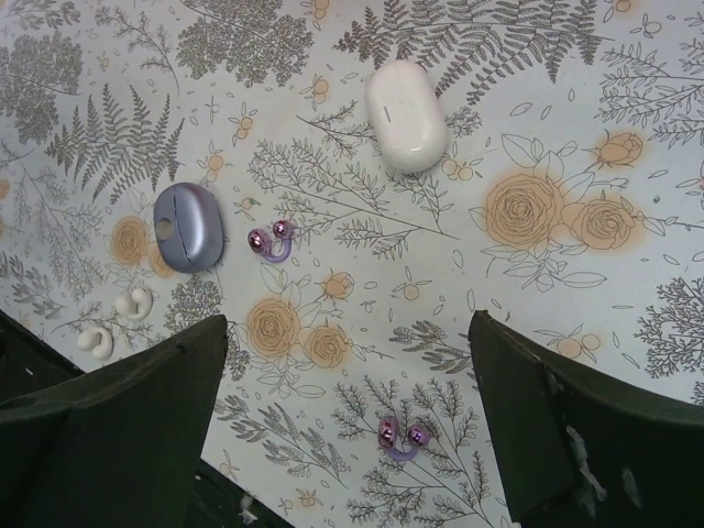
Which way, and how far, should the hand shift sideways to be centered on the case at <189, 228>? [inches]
left: 4.2 in
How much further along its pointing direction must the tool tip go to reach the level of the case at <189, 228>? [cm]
approximately 12.4 cm
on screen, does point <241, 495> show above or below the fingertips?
below
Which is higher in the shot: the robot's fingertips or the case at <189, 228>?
the case at <189, 228>
